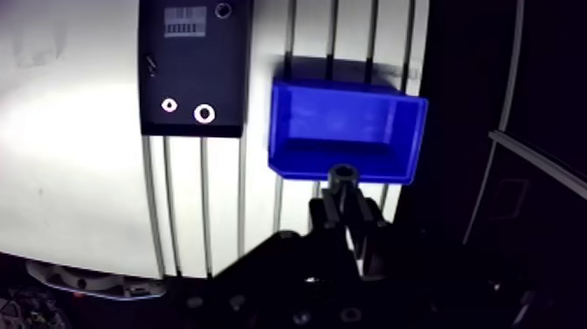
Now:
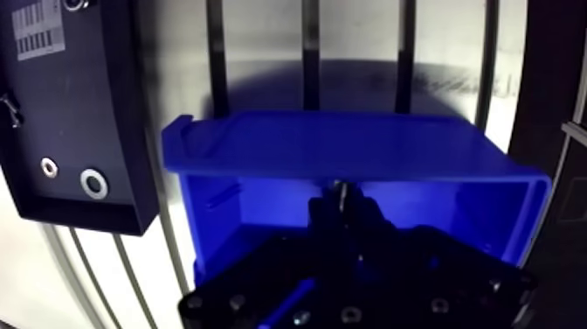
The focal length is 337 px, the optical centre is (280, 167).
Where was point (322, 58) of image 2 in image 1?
[335, 58]
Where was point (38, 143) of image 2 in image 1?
[164, 88]
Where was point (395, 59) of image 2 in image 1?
[365, 60]
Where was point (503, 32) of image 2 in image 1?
[413, 50]
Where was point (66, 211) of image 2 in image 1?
[179, 129]
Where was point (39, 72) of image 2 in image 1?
[181, 45]
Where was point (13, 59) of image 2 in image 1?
[160, 35]
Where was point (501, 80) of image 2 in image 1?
[412, 71]
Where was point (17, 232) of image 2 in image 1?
[113, 156]
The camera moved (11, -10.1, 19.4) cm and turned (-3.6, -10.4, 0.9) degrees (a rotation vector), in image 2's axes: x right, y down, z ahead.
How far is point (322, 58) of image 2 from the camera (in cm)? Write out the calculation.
In image 1: (335, 58)
Lens distortion: too large to triangulate
Estimated depth ≈ 16.6 cm
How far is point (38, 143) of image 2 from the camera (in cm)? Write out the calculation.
In image 1: (164, 88)
Lens distortion: too large to triangulate
Estimated depth ≈ 20.1 cm
